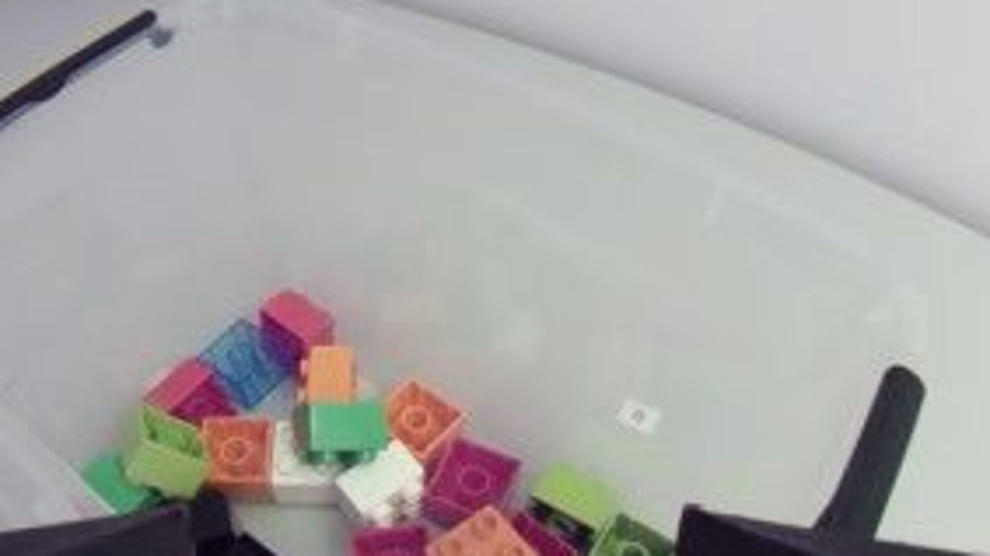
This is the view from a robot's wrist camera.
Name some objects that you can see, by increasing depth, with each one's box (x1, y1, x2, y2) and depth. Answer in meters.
- green toy brick: [122, 406, 206, 500], 0.302 m
- green toy brick: [80, 455, 157, 514], 0.305 m
- pink toy brick: [423, 437, 521, 525], 0.328 m
- orange toy brick: [203, 416, 273, 500], 0.332 m
- pink toy brick: [143, 357, 234, 427], 0.337 m
- orange toy brick: [297, 346, 357, 402], 0.346 m
- blue toy brick: [199, 322, 287, 413], 0.367 m

